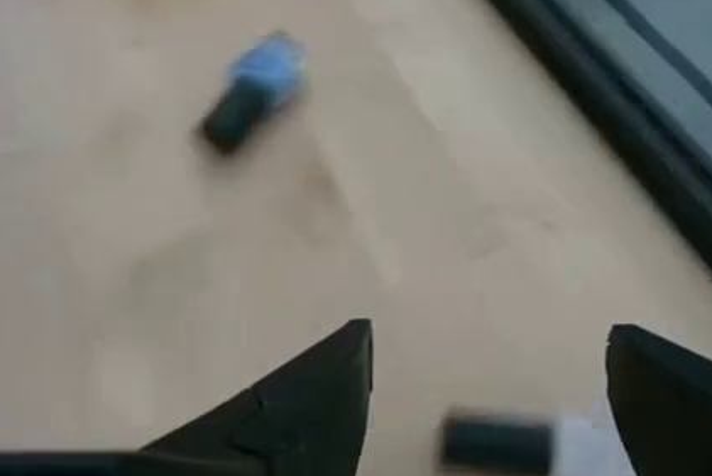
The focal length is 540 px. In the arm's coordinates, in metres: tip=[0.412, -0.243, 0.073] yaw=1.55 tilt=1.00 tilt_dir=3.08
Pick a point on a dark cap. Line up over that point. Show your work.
Dark cap: pixel (540, 444)
Where the gripper would land: (456, 428)
Error right in the picture: about 0.023 m
Error up in the picture: about -0.004 m
Picture right, in the arm's axes = (cos(yaw), sin(yaw)) = (cos(1.55), sin(1.55)) = (0.021, 1.000)
Picture up, in the arm's axes = (-sin(yaw), cos(yaw)) = (-1.000, 0.021)
Move = error right * picture right + error up * picture up = 0.023 * (0.021, 1.000) + (-0.004) * (-1.000, 0.021) = (0.004, 0.023) m
Goal = tip + move = (0.412, -0.243) + (0.004, 0.023) = (0.416, -0.220) m
Length of the move = sqrt(0.004^2 + 0.023^2) = 0.023 m
Lined up already (within 0.02 m)? 0.023 >= 0.02, so no
